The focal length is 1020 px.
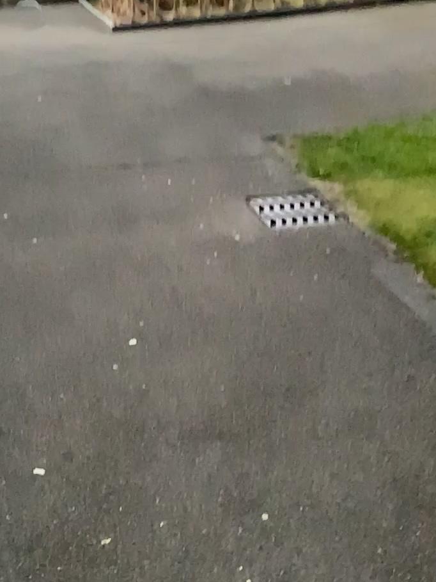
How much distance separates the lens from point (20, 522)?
8.49 ft

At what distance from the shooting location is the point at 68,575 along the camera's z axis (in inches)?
94.0

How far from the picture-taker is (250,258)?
14.1 feet

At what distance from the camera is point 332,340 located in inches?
139

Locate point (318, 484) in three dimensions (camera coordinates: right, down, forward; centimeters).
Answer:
(26, 50, 272)

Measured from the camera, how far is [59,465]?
2.84 metres

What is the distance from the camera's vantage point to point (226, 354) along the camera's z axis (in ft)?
11.4

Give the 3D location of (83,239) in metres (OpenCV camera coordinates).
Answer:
(-0.61, -0.23, 4.59)

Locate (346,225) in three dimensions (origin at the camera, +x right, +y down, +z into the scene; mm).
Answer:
(583, -300, 4643)

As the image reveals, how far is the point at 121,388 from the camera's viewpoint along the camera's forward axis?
10.7ft

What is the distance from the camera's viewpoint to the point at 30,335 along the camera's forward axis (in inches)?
143

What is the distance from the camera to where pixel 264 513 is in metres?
2.60
